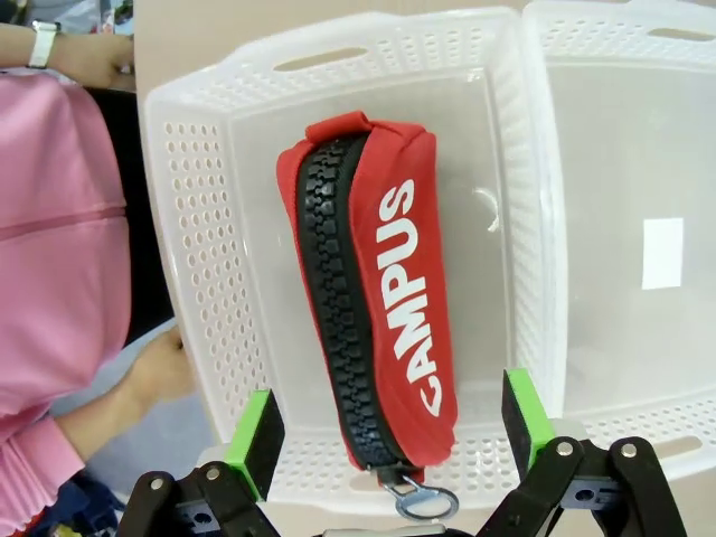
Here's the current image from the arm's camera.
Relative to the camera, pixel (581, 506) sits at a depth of 8.4 cm.
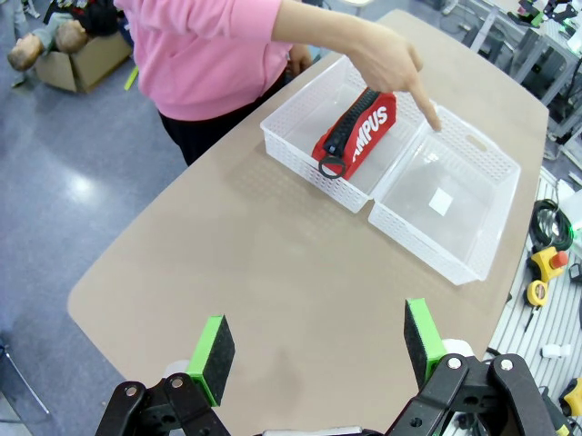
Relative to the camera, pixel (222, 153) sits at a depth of 57.0 cm.
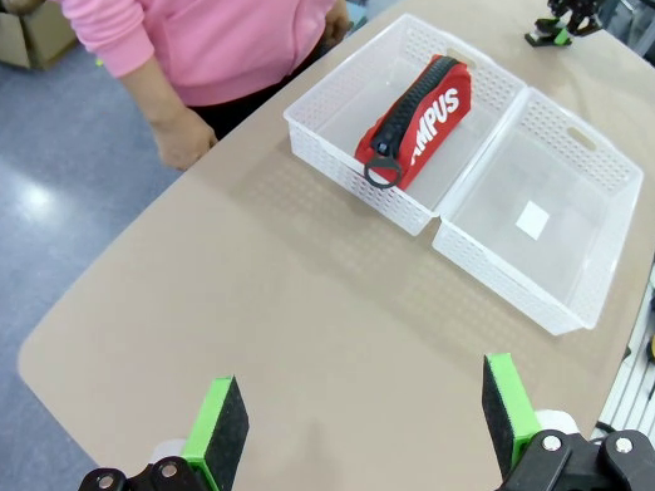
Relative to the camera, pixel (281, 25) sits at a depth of 63.2 cm.
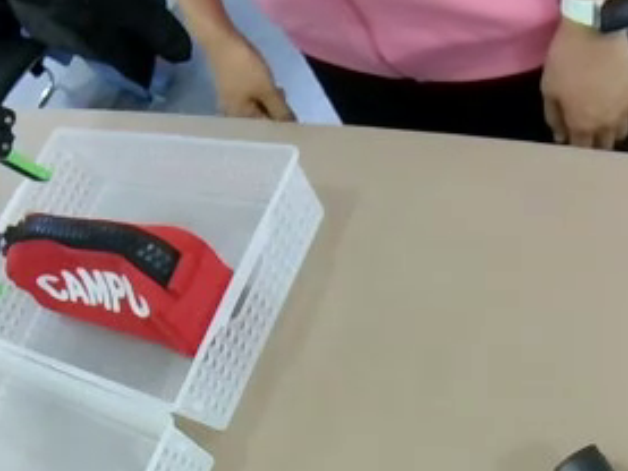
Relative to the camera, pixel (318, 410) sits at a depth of 56.2 cm.
